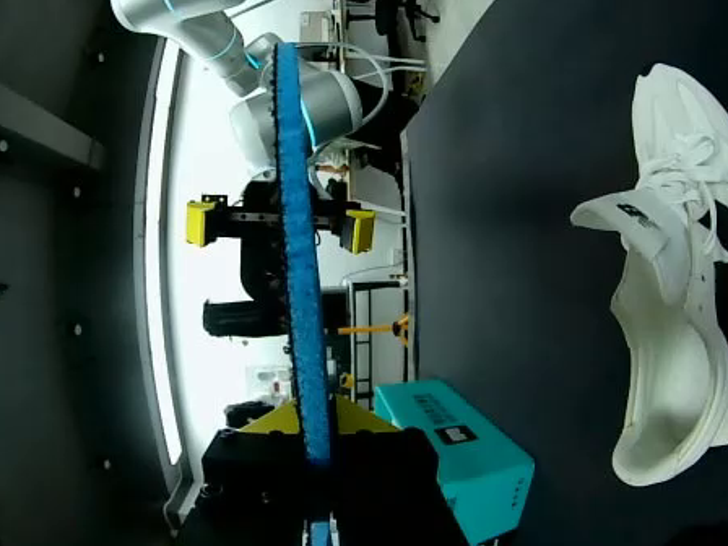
point (350, 288) z-depth	2.81 meters
measured depth of point (202, 450)	3.14 meters
point (350, 288) / point (200, 455) distance	2.58 meters
point (550, 333) camera depth	0.38 meters
depth at point (200, 455)	3.14 meters
lens-to-point (314, 106) distance	0.40 meters
camera depth of point (49, 408)	1.77 meters
point (314, 106) to point (49, 408) straight line	3.16 meters
